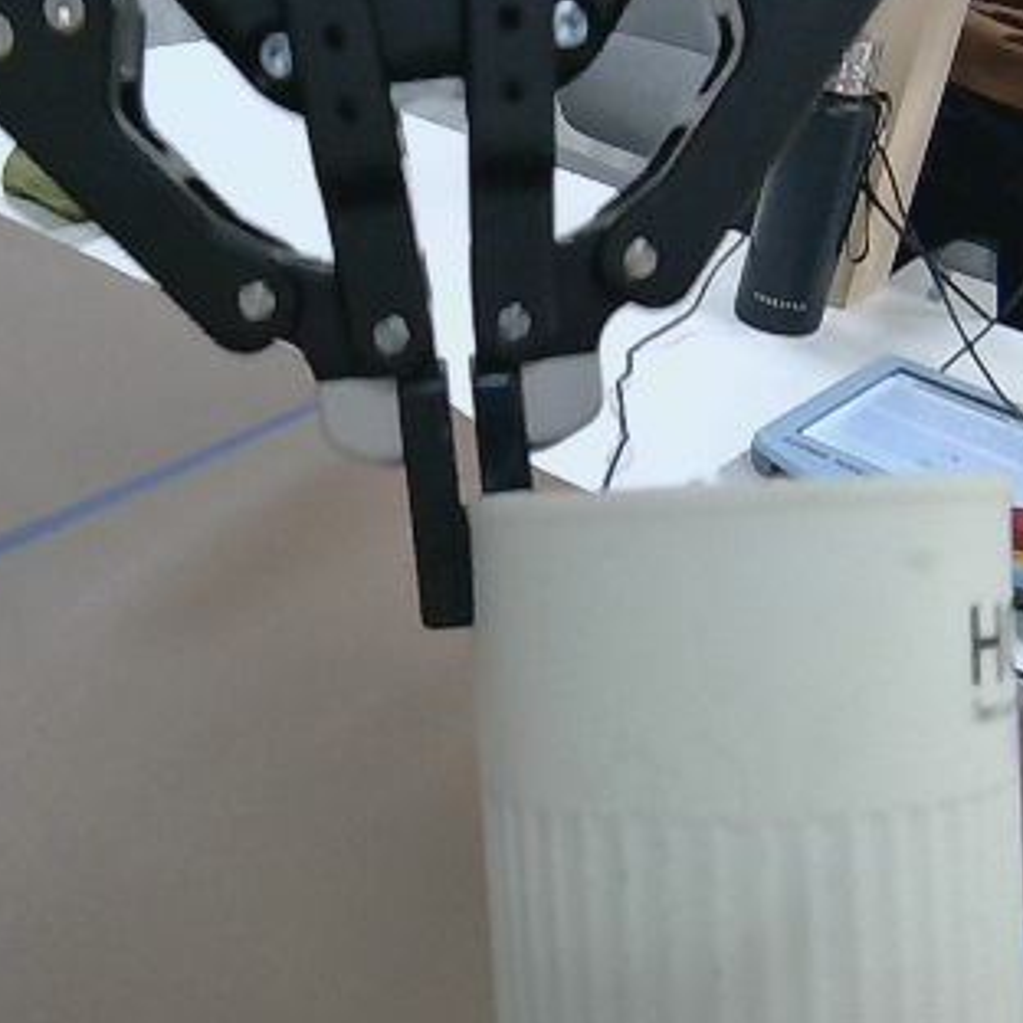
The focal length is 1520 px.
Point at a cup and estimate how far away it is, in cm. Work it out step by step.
Location: (749, 867)
Edge pixels: (485, 876), (1019, 853)
Size in the image = √((1019 - 485)² + (876 - 853)²) = 534 px
Actual size ≈ 7.0 cm
Depth = focal length · actual size / size in the image = 1520 · 7.0 / 534 = 19.9 cm
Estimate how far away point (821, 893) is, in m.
0.183
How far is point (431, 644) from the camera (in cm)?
59.1
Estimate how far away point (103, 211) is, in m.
0.199
